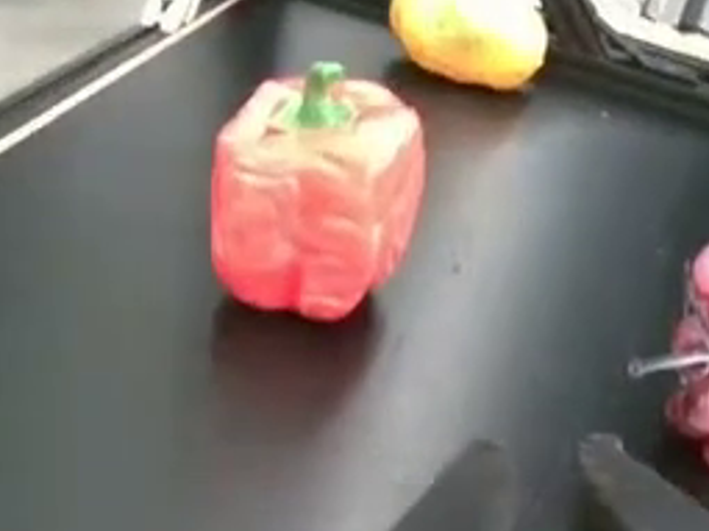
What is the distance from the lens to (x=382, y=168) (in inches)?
11.75

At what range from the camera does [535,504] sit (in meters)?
0.278

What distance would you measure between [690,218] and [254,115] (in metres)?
0.253

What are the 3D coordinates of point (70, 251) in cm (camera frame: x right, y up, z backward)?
(-10.3, 0.4, -35.1)

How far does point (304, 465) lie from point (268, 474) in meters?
0.012

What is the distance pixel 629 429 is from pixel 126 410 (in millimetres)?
171

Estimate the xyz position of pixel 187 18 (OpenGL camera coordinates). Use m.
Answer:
(-0.094, 0.142, -0.550)

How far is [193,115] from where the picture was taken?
1.491ft

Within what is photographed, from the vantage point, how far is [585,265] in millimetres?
399

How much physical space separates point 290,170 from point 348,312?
0.195 ft

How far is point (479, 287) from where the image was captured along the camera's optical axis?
1.219ft

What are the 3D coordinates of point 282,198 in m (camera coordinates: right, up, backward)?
(-0.022, 0.021, -0.298)

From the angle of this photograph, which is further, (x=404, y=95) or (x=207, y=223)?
(x=404, y=95)

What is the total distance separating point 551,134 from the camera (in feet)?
1.670

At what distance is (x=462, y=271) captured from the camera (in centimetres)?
38.2

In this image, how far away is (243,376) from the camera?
0.308 metres

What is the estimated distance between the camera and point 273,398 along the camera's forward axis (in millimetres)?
301

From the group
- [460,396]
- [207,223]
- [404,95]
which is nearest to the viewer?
[460,396]

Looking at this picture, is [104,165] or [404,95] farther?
[404,95]

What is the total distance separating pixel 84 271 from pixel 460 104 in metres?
0.259

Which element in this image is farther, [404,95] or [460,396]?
[404,95]

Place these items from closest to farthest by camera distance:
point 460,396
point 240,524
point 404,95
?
point 240,524
point 460,396
point 404,95
